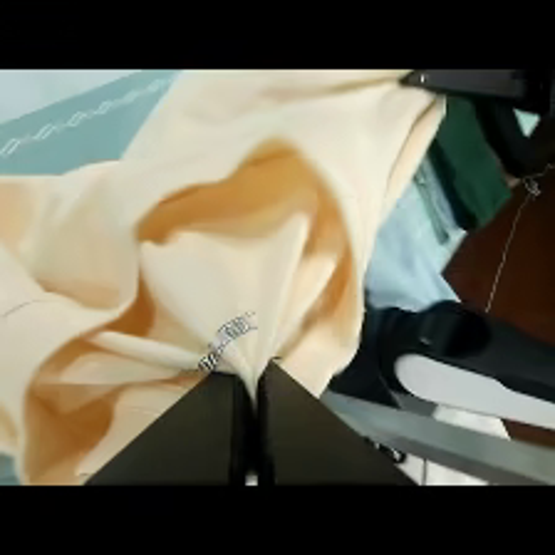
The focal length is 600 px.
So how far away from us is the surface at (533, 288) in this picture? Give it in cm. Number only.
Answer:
218.3
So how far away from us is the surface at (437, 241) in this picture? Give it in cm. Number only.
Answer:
88.3
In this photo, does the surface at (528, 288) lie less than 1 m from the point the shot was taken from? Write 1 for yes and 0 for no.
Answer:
0
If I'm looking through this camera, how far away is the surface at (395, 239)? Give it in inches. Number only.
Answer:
29.2
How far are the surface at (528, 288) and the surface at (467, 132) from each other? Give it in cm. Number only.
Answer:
141.7
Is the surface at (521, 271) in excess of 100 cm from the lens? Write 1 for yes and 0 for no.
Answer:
1
